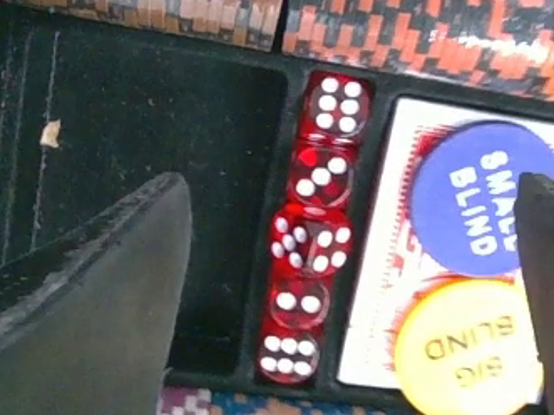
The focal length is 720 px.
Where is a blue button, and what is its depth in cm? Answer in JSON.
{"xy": [489, 153], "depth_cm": 20.5}
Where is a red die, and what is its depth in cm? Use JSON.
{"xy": [337, 94], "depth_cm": 20.0}
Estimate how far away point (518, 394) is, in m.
0.222
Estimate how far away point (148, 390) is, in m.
0.123
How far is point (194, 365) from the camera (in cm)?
21.6
